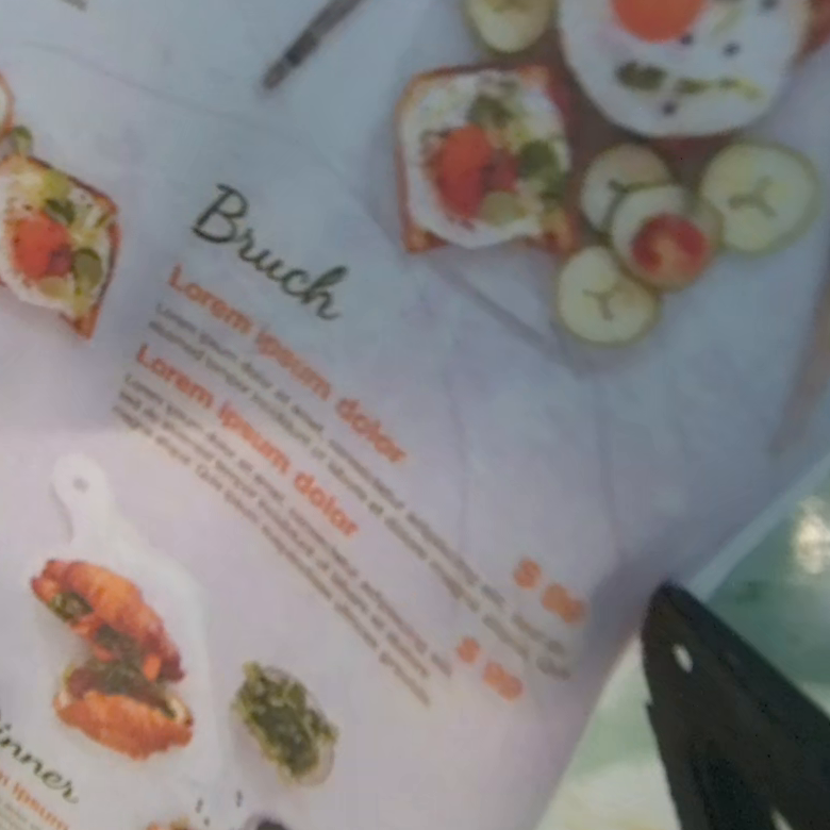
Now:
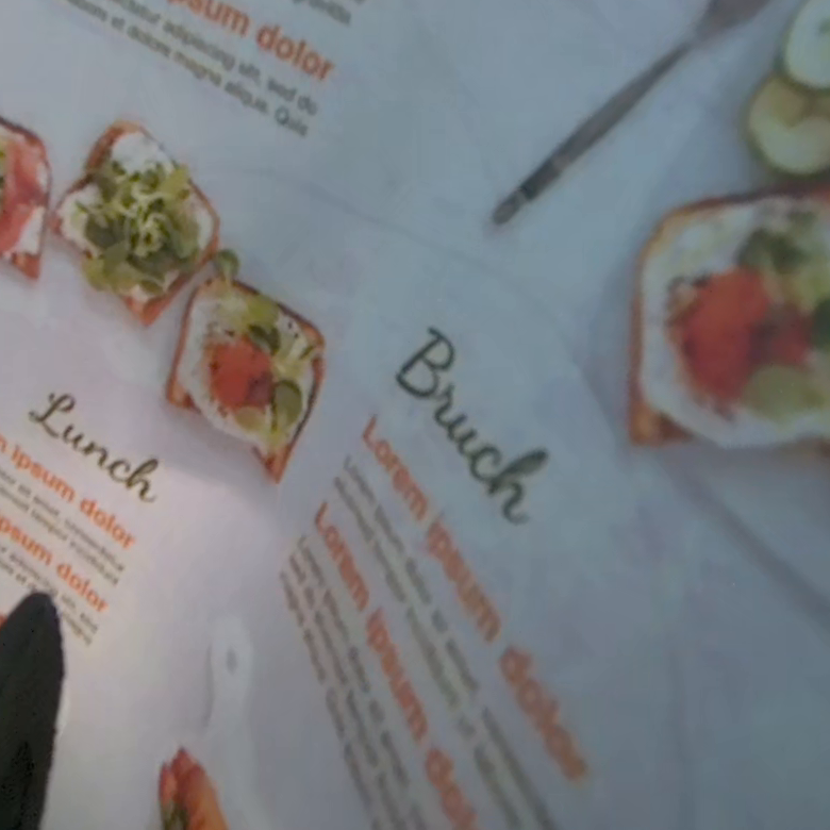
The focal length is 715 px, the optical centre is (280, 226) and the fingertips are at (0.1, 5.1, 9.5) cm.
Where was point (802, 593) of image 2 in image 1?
[518, 327]
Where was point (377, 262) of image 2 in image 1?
[160, 131]
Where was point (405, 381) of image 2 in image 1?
[203, 232]
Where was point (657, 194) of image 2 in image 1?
[403, 61]
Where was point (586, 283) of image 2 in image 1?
[354, 135]
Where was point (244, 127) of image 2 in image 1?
[29, 2]
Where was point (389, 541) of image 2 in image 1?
[221, 354]
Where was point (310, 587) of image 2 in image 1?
[148, 408]
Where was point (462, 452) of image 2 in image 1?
[272, 278]
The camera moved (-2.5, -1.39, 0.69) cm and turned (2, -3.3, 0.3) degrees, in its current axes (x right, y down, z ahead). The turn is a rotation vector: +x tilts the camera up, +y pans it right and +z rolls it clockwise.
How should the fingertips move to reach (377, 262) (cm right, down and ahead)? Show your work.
In image 1: (160, 131)
Lens distortion: small
Corrected for the turn = (160, 131) rotated by (-2, 3.3, -0.3) degrees = (202, 157)
Parallax in x = 202 - 377 = -175 px
Pixels from centre = 202 - 280 = -78 px
Depth = (focal length * move right - pixels from centre * move ahead) / parallax = (715 * (-2.5) - (-78) * 0.69) / (-175) = (-1787.5 - (-53.82)) / (-175) = -1733.68 / (-175) = 9.9 cm
Right of the camera = (x - centre x) * depth / focal length = (377 - 280) * 9.9 / 715 = 1.3 cm
Down from the camera = (y - centre y) * depth / focal length = (262 - 226) * 9.9 / 715 = 0.5 cm
From the fingertips = (right, down, depth) - fingertips = (1.3, 0.5, 9.9) - (0.1, 5.1, 9.5) = (1.2, -4.6, 0.4) cm
Is that point where the fingertips would close? no
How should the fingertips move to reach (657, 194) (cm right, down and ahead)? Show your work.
In image 1: (403, 61)
Lens distortion: small
Corrected for the turn = (403, 61) rotated by (-2, 3.3, -0.3) degrees = (444, 85)
Parallax in x = 444 - 657 = -213 px
Pixels from centre = 444 - 280 = 164 px
Depth = (focal length * move right - pixels from centre * move ahead) / parallax = (715 * (-2.5) - 164 * 0.69) / (-213) = (-1787.5 - 113.16) / (-213) = -1900.66 / (-213) = 8.9 cm
Right of the camera = (x - centre x) * depth / focal length = (657 - 280) * 8.9 / 715 = 4.7 cm
Down from the camera = (y - centre y) * depth / focal length = (194 - 226) * 8.9 / 715 = -0.4 cm
From the fingertips = (right, down, depth) - fingertips = (4.7, -0.4, 8.9) - (0.1, 5.1, 9.5) = (4.6, -5.5, -0.6) cm
Is that point where the fingertips would close? no
